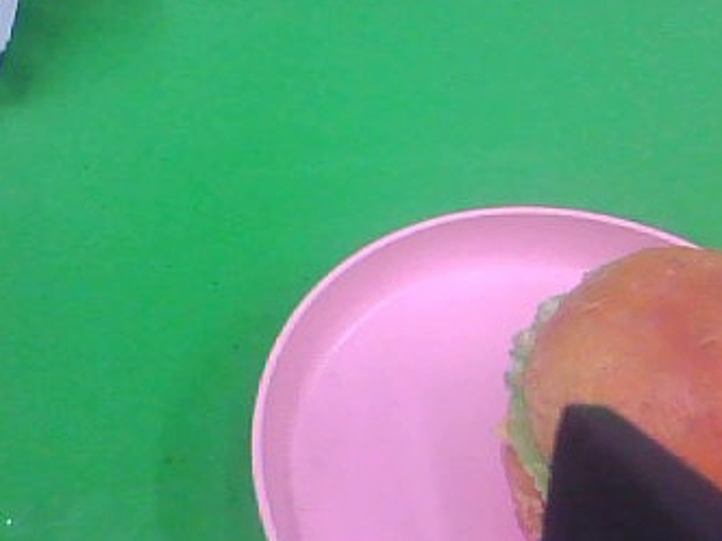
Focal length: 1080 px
Is the pink plate at (416, 450) nearer to the camera than the point at (201, 211), or the other way round?
Answer: The pink plate at (416, 450)
Depth estimate for the point at (292, 22), please. Round it. Write numbers in words.
Answer: Fifty-six centimetres
the depth at the point at (494, 248)? Round it. Write numbers in words.
Answer: Forty-five centimetres
